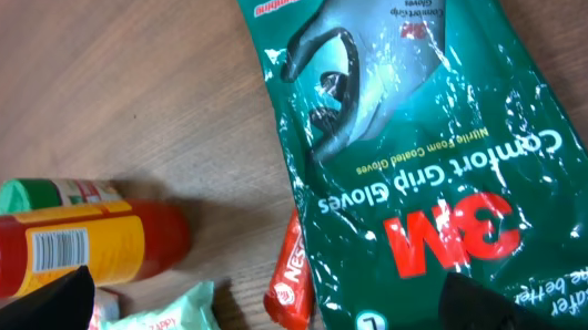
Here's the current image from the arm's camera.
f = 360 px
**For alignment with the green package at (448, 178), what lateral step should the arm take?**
right 87 mm

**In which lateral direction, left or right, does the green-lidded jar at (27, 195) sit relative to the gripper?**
left

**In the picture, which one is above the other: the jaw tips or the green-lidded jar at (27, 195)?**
the green-lidded jar at (27, 195)

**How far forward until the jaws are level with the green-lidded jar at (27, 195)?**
about 156 mm

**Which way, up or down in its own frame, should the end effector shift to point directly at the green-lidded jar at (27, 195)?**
down

